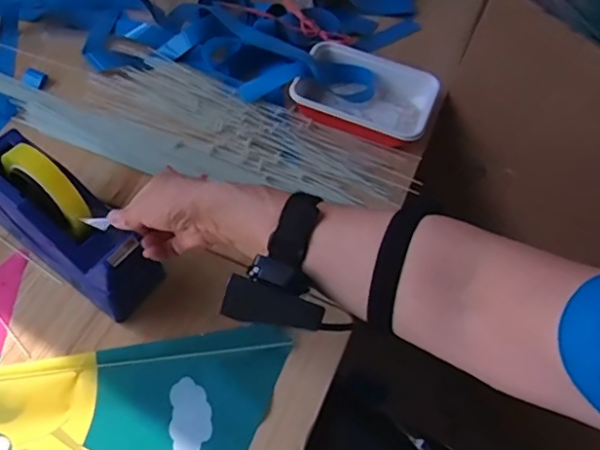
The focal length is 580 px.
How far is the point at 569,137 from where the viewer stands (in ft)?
2.091

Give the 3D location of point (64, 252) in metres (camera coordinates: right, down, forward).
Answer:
(-0.224, 0.026, 0.537)

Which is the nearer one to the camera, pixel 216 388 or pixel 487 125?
pixel 216 388

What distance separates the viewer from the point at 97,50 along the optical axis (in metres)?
0.752

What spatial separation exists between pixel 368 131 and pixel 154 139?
0.263 m

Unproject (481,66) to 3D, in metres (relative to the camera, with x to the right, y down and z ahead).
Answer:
(0.204, -0.178, 0.667)

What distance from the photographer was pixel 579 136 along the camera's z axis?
0.629m

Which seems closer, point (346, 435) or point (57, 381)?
point (57, 381)

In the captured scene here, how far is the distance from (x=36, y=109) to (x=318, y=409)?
492 millimetres

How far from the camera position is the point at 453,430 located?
61.2cm

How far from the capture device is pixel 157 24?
0.779 m

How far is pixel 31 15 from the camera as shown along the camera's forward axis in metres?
0.780

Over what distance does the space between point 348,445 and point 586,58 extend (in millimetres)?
443

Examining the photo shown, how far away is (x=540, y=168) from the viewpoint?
683mm

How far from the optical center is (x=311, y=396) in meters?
0.547

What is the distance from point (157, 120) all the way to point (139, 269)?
258 millimetres

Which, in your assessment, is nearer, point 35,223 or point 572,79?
point 35,223

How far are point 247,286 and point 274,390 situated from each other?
7.70 inches

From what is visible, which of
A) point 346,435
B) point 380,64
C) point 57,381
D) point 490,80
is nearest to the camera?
point 57,381

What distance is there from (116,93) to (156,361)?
0.360 metres

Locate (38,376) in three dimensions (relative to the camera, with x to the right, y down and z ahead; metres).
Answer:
(-0.246, 0.143, 0.530)

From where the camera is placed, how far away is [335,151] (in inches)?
27.72

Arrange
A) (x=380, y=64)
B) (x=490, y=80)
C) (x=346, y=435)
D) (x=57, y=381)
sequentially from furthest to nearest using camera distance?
(x=380, y=64) > (x=490, y=80) > (x=346, y=435) > (x=57, y=381)
